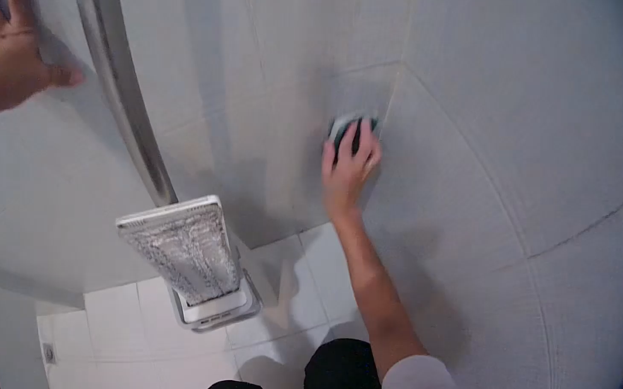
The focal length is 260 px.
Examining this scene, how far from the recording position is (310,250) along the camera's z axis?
0.80 m

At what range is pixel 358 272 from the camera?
1.307 feet

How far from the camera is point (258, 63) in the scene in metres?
0.24

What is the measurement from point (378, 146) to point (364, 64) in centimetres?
14.7

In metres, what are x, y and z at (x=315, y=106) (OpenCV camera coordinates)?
(0.007, -0.116, 0.333)

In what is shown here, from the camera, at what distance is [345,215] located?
0.41m

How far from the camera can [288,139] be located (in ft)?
1.24

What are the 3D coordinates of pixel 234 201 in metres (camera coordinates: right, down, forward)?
(-0.142, 0.014, 0.470)

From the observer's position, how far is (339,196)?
0.41 metres

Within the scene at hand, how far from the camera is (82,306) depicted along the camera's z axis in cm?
66.5

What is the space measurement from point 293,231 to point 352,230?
406 mm

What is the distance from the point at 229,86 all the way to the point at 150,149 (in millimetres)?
131

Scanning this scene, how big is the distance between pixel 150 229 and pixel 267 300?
61.2 cm

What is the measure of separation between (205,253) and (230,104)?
172 mm

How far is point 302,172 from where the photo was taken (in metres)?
0.50

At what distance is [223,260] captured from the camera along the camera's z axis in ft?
0.99

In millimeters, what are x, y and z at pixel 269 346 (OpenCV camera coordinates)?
(-108, 447, 669)
